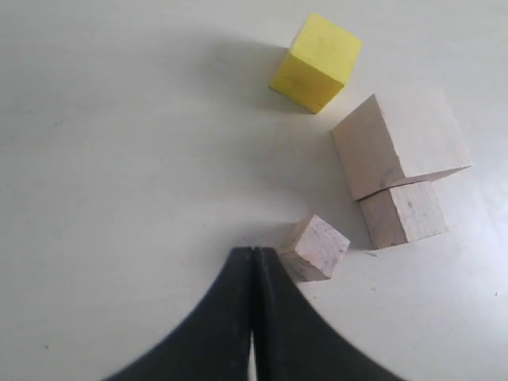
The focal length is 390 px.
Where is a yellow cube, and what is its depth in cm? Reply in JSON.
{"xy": [314, 69], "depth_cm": 36.2}
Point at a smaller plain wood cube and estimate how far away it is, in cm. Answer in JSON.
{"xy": [402, 214], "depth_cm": 35.1}
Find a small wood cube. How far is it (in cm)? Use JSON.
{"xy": [313, 252], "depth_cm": 32.3}
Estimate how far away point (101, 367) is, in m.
0.285
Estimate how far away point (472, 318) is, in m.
0.397
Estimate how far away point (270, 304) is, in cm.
8.4
